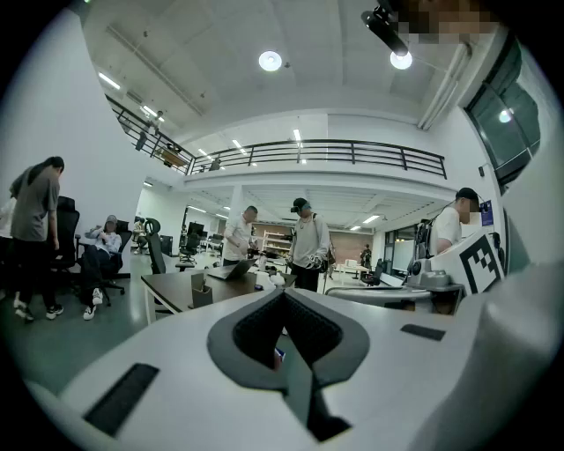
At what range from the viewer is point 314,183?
2.589 m

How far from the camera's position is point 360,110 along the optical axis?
268.5 cm

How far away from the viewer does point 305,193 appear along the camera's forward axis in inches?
146.81

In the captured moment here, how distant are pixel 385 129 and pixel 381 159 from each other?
51.69 inches

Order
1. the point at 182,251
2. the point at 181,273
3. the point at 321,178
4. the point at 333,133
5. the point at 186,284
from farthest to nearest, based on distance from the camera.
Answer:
the point at 182,251
the point at 333,133
the point at 321,178
the point at 181,273
the point at 186,284

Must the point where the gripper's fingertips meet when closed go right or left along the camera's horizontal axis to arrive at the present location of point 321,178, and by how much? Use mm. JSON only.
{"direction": "right", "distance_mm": 784}

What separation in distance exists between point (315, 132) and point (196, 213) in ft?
21.493

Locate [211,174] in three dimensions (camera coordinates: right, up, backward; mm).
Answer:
(-1954, 1378, -3277)

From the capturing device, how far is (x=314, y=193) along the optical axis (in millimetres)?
3663

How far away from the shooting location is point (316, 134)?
4748mm

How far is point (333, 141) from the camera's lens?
277.3 centimetres

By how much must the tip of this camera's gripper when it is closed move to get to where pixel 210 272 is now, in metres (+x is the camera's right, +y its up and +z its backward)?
(-0.648, -0.373, -0.952)

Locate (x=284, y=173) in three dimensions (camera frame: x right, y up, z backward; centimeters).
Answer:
(4.3, 112.5, -276.9)

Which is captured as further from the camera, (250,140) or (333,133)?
(250,140)

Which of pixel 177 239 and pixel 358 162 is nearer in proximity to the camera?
pixel 358 162

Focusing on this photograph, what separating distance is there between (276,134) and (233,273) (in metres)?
5.881

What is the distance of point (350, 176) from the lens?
242.1cm

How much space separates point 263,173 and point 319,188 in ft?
4.204

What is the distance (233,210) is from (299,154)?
2078 millimetres

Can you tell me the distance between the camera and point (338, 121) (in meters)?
3.066

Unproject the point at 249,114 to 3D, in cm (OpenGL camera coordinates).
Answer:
(-106.0, 360.9, -356.3)

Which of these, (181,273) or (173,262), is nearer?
(181,273)

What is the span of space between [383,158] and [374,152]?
0.253m

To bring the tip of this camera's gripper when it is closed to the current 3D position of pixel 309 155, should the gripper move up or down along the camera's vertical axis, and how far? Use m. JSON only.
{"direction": "up", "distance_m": 1.741}

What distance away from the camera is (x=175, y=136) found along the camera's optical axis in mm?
4567

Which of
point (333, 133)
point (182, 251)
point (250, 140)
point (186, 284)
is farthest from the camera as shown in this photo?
point (250, 140)

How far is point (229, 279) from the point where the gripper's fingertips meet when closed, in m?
1.074
